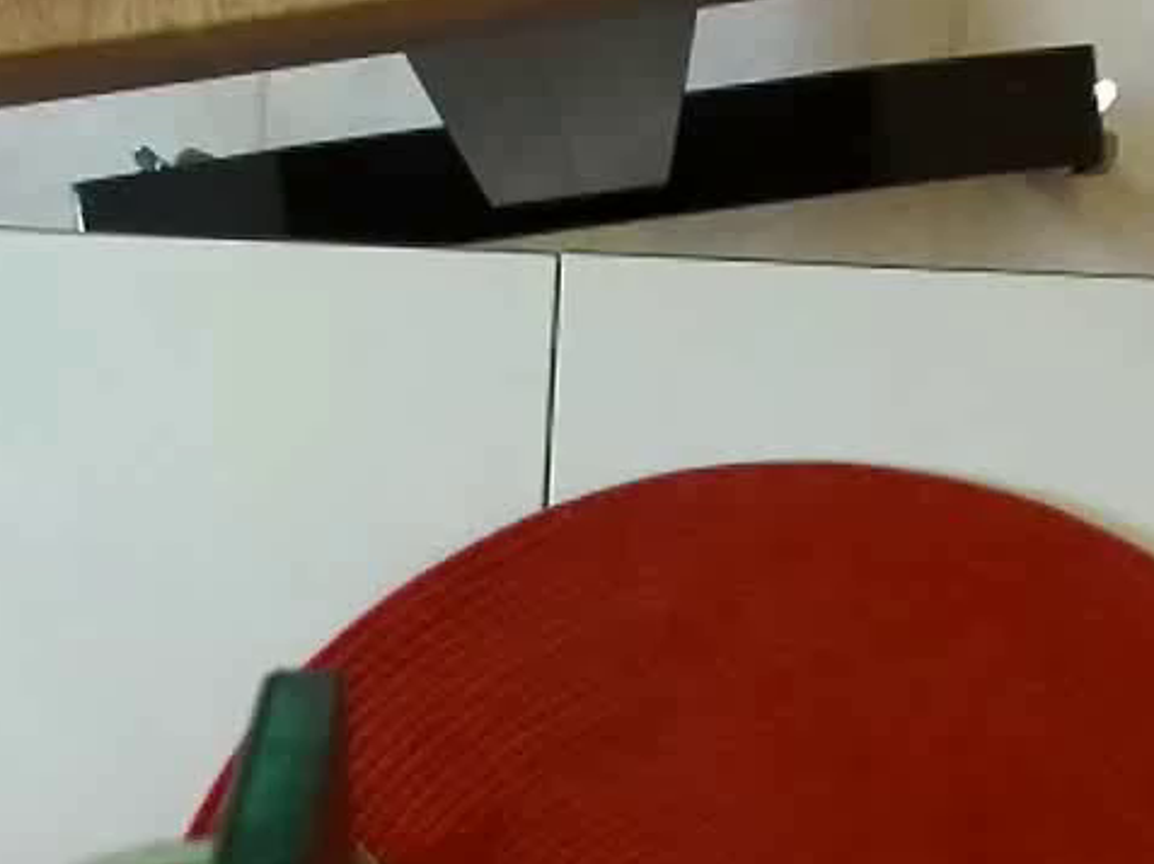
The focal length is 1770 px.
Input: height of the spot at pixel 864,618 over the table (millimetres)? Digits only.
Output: 0
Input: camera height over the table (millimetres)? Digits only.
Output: 477
